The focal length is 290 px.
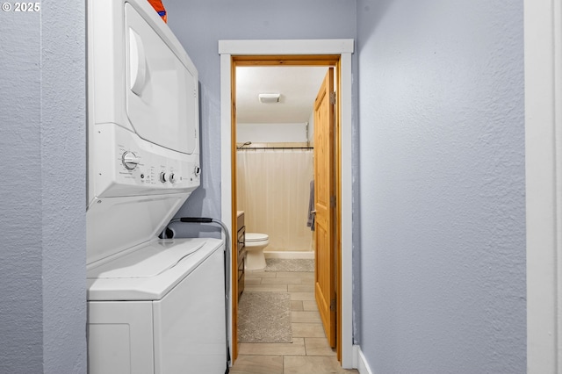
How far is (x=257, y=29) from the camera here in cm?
189

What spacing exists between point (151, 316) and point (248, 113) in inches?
163

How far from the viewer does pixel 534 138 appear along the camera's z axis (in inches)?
21.0

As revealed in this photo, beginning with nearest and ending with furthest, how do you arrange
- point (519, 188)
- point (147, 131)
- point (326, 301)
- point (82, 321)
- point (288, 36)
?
point (519, 188) → point (82, 321) → point (147, 131) → point (288, 36) → point (326, 301)

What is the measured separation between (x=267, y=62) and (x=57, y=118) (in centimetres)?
147

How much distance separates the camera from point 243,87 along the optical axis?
11.7ft

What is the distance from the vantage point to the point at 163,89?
4.08 feet

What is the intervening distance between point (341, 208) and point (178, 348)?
4.14ft

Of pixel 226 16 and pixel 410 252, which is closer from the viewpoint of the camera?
pixel 410 252

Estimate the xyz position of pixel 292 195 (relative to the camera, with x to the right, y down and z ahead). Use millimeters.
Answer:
(186, 131, 4586)

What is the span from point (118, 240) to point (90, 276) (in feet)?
0.80

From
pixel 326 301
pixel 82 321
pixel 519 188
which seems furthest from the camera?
pixel 326 301

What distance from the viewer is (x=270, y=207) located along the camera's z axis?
4.58 metres

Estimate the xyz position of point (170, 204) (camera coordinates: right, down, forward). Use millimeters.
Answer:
(-575, 89, 1521)

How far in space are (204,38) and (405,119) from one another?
1412 mm

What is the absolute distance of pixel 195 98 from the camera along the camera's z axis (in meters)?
1.69

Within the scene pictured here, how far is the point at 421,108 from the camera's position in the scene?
1018mm

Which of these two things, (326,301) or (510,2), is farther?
(326,301)

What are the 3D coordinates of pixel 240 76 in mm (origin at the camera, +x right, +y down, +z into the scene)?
(-452, -1219, 3229)

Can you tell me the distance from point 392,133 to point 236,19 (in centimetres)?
129

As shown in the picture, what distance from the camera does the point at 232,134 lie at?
75.4 inches

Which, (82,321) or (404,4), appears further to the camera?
(404,4)

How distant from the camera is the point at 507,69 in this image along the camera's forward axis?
62 cm
